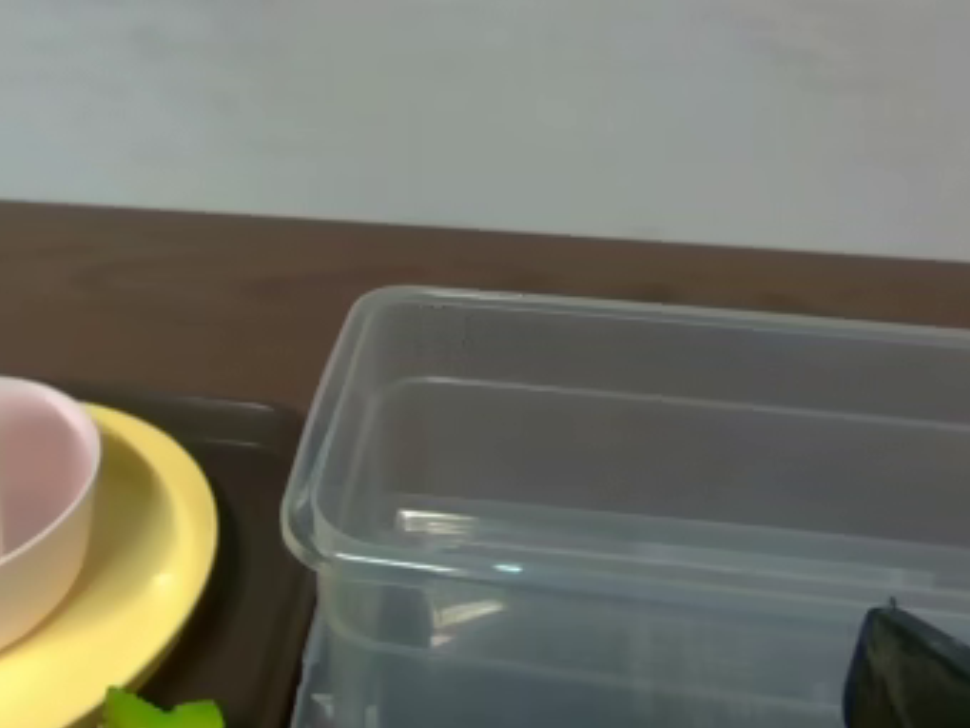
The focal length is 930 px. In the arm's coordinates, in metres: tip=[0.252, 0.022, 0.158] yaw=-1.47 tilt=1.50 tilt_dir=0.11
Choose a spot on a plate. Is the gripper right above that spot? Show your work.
Plate: at (24, 698)
Where the gripper would land: below the image
Gap right in the image ≈ -0.115 m
Gap up in the image ≈ 0.129 m
Image right, in the arm's axes = (cos(yaw), sin(yaw)) = (cos(-1.47), sin(-1.47)) = (0.101, -0.995)
Image up, in the arm's axes = (-sin(yaw), cos(yaw)) = (0.995, 0.101)
Move = gap right · image right + gap up · image up = -0.115 · (0.101, -0.995) + 0.129 · (0.995, 0.101) = (0.117, 0.127) m
Target = tip + move = (0.252, 0.022) + (0.117, 0.127) = (0.369, 0.149) m
Distance to move = √(0.117² + 0.127²) = 0.173 m
Lined up (within 0.02 m)? 0.173 ≥ 0.02, so no
